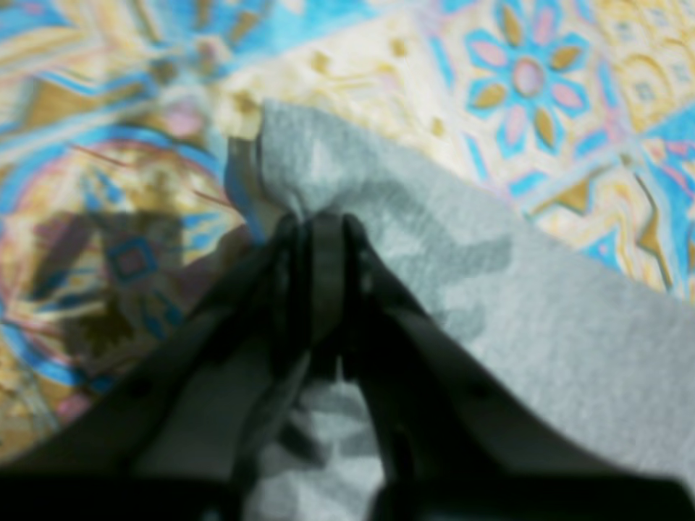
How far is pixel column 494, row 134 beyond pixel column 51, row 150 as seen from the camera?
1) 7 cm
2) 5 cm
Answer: 2
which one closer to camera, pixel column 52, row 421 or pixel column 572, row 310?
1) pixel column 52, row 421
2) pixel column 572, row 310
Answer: 1
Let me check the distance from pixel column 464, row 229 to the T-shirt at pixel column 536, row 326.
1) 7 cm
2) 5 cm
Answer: 2
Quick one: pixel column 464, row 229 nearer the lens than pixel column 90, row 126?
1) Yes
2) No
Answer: 2
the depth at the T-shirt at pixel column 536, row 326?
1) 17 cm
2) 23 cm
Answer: 1
